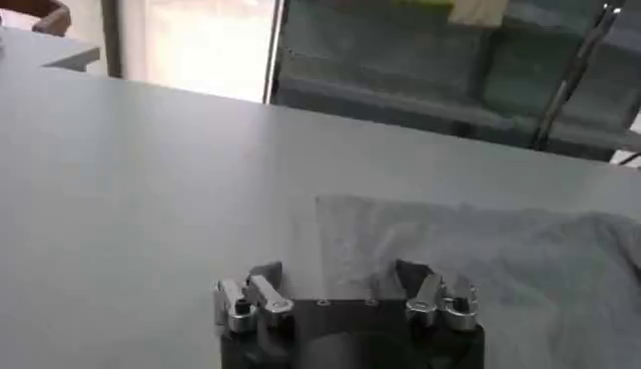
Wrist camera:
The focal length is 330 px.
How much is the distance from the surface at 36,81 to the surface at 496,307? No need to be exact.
It's about 23 inches.
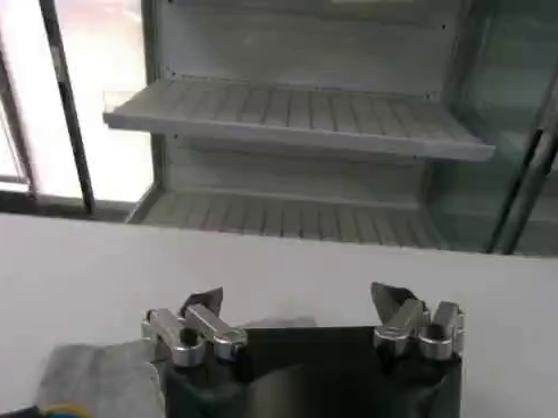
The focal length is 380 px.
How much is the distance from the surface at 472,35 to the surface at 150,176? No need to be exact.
It's about 50 inches.
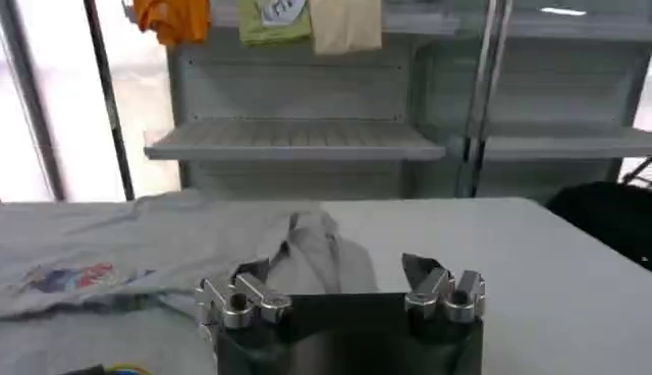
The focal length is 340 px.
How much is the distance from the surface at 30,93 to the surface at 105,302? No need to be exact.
It's about 66 inches.
